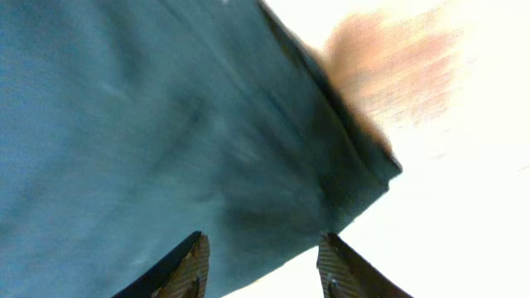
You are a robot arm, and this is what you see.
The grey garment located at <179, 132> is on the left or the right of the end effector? Left
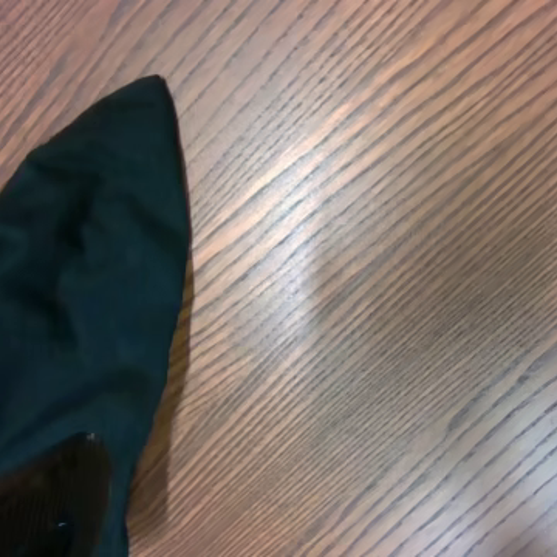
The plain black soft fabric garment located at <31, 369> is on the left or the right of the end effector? Left
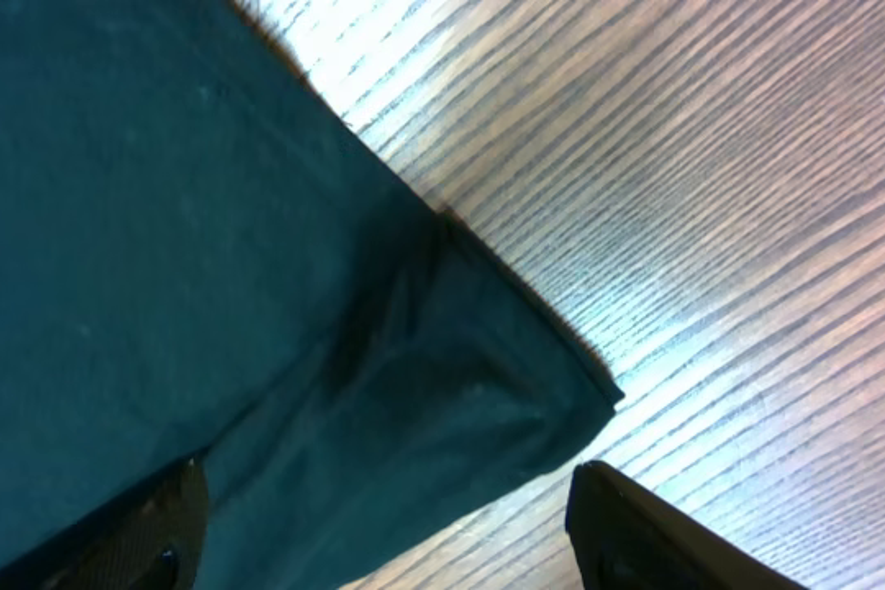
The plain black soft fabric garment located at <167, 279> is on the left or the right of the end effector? Left
